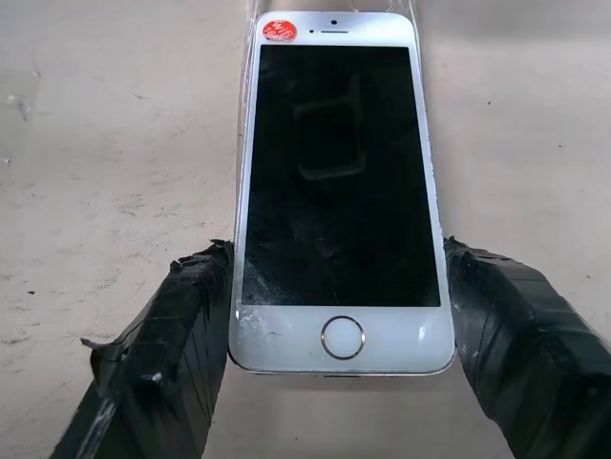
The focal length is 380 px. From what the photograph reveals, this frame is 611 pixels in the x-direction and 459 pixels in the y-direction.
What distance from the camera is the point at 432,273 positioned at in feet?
0.32

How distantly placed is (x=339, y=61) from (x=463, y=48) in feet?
0.17

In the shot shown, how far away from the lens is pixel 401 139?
0.11 meters

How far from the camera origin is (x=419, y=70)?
122mm

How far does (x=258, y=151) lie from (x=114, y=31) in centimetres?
7.5

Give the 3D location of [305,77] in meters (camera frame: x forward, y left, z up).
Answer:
(0.119, -0.002, 0.048)

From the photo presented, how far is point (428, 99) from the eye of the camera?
0.13 metres

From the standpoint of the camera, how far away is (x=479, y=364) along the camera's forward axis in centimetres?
7.9

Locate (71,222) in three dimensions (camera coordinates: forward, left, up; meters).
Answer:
(0.114, 0.070, 0.002)

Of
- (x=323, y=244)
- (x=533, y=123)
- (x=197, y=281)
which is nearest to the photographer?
(x=197, y=281)

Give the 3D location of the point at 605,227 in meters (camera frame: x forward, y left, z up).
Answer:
(0.117, -0.096, 0.001)

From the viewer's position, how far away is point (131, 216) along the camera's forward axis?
4.54 inches

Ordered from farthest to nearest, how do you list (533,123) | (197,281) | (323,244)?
(533,123) → (323,244) → (197,281)

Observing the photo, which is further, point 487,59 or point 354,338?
point 487,59

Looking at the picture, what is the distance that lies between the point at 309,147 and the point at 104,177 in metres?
0.07

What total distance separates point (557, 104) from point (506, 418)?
0.370 feet

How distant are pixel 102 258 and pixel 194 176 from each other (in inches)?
1.45

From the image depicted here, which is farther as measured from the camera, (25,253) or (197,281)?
(25,253)

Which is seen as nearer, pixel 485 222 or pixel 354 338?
pixel 354 338

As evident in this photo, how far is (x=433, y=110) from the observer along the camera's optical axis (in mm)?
129

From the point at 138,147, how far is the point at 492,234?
115 mm

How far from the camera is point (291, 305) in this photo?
94mm

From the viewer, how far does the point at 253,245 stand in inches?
3.93
